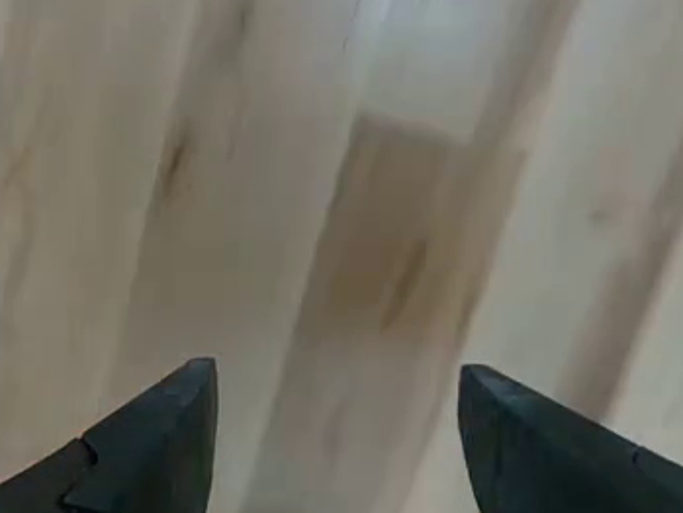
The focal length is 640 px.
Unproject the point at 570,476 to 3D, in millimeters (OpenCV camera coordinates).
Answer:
(26, 25, 73)

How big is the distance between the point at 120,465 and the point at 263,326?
94 millimetres

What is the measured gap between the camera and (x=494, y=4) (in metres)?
0.155

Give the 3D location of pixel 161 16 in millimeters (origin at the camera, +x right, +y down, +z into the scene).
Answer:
(-43, -57, 149)

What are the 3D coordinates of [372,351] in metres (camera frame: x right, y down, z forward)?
(0.008, 0.024, 0.163)

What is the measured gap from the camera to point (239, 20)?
150 millimetres

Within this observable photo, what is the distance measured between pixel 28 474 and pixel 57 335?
0.101m

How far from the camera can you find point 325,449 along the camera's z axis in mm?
166

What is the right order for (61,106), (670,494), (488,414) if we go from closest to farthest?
(670,494) < (488,414) < (61,106)

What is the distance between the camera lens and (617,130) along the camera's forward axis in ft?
0.527

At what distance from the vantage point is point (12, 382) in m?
0.157

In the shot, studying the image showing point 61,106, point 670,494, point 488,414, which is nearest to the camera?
point 670,494

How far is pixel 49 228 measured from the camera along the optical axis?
153 mm

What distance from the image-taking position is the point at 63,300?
155 mm

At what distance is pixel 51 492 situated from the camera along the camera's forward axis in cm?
5.9

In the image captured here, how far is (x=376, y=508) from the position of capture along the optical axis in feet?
0.553

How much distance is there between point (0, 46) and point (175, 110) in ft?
0.145

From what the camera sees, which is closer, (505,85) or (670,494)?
(670,494)

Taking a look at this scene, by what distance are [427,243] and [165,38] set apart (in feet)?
0.264

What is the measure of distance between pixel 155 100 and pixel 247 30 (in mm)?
28

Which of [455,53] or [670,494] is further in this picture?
[455,53]

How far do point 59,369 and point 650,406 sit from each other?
15.5cm

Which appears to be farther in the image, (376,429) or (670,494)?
(376,429)
